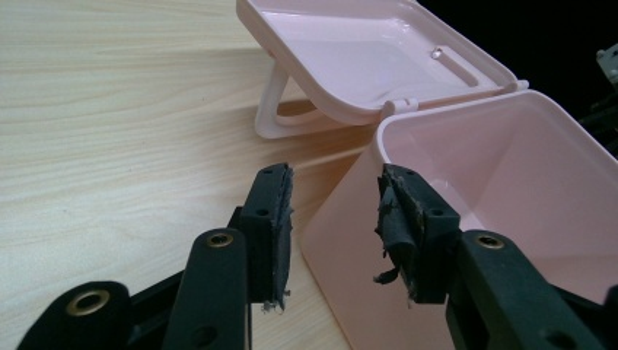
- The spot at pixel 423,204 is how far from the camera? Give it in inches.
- Roughly 3.2in.
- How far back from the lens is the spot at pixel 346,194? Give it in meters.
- Roughly 0.184m.
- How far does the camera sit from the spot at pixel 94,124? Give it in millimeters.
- Roughly 240mm.
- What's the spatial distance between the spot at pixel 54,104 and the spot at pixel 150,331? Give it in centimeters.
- Roughly 25.5cm.
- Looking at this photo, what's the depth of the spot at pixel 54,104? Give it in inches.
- Roughly 9.4in.
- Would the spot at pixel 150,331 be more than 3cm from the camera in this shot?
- Yes.
